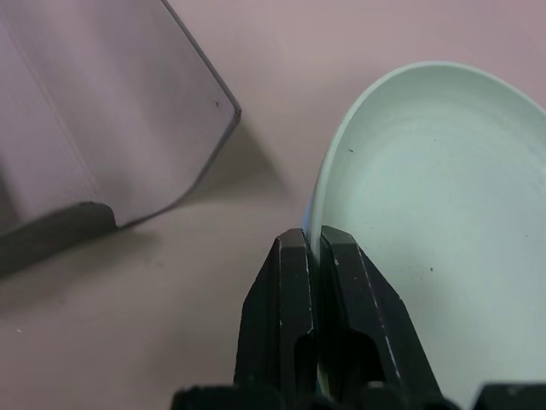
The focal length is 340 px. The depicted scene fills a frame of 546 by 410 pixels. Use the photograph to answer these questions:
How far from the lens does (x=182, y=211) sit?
0.495ft

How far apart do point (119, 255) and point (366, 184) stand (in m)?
0.102

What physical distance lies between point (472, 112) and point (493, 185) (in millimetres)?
37

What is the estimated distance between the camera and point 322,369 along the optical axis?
0.071 m

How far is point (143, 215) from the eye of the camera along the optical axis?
147 millimetres

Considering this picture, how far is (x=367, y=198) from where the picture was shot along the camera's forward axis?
127 mm

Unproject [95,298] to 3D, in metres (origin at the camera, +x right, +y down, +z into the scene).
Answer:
(-0.066, 0.035, 0.125)

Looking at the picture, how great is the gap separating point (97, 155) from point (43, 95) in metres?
0.043

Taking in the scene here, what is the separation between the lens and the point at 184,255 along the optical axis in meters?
0.141

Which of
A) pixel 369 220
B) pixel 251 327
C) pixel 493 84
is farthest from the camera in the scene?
pixel 493 84

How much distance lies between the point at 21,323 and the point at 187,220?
0.070 meters

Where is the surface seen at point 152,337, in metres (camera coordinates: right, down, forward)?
(-0.043, 0.049, 0.123)

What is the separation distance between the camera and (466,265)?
5.33 inches

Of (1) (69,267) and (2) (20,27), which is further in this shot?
(2) (20,27)

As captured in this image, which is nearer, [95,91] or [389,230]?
[389,230]

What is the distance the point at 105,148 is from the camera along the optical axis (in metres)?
0.159

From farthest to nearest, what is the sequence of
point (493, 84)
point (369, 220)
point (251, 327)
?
point (493, 84), point (369, 220), point (251, 327)

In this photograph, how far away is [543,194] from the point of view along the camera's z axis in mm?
166

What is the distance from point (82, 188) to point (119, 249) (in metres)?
0.035

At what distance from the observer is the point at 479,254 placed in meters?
0.141

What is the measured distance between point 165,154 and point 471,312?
149 mm

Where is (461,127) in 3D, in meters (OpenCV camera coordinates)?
(0.093, -0.037, 0.160)

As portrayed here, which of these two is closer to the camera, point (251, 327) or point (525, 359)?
point (251, 327)
